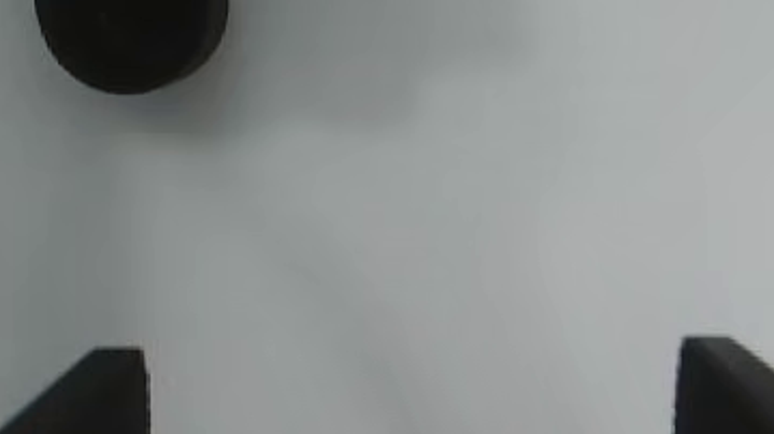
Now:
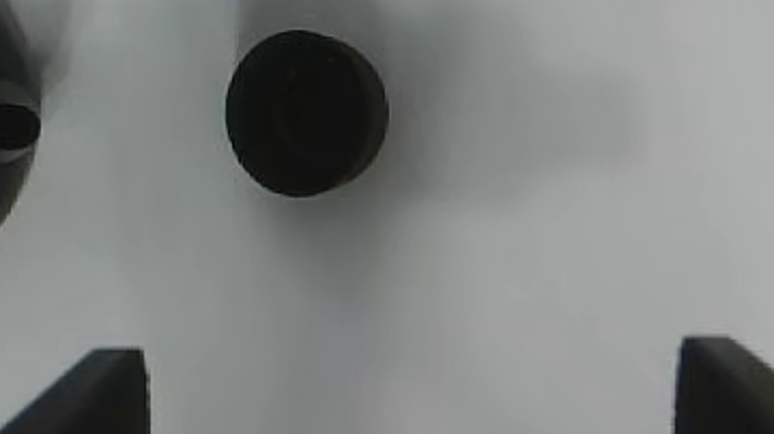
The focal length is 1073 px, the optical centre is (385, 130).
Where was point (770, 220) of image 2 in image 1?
[627, 149]
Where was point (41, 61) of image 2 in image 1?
out of view
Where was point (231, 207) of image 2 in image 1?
[37, 99]
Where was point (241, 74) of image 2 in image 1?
out of view
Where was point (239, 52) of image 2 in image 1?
out of view
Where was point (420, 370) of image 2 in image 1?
[247, 288]
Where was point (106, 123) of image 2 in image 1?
out of view
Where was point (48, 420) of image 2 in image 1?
on the gripper
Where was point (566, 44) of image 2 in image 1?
out of view
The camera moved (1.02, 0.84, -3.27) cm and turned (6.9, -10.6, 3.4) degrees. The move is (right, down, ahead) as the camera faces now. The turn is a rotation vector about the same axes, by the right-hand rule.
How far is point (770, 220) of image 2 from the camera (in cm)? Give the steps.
In image 1: (627, 149)
Lens distortion: small
Without the rotation = (627, 149) rotated by (-6.9, 10.6, -3.4) degrees = (856, 263)
Disparity in x = 856 − 770 = 86 px
Pixels from centre = 856 − 385 = 471 px
Depth = (focal length × move right − pixels from centre × move ahead) ÷ disparity = (1073 × 1.02 − 471 × (-3.27)) ÷ 86 = (1094.46 − (-1540.17)) ÷ 86 = 2634.63 ÷ 86 = 30.6 cm
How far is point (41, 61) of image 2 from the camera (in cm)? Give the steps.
In image 1: out of view, so can't triangulate
Depth ≈ 38.9 cm
